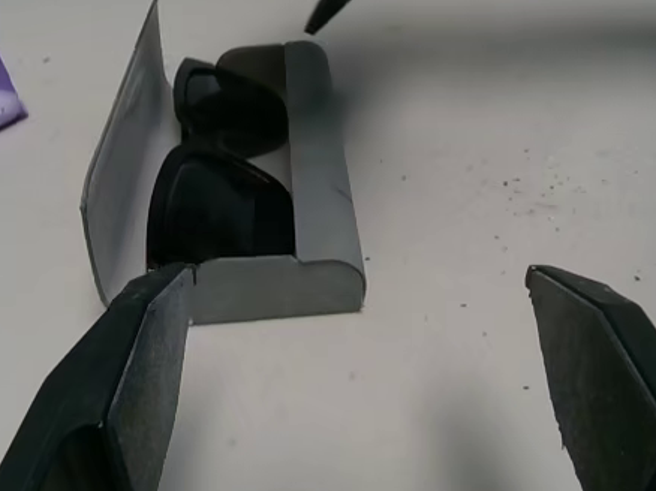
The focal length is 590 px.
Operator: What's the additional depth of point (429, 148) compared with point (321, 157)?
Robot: 0.043 m
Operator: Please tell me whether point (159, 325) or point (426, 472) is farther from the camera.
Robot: point (426, 472)
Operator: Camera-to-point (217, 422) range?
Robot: 0.165 m
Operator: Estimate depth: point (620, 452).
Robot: 0.085 m
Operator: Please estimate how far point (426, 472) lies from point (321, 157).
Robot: 0.110 m
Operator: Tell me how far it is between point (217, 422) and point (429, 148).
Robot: 0.147 m
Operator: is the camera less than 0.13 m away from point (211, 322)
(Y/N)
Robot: N
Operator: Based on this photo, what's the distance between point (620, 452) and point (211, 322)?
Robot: 0.133 m
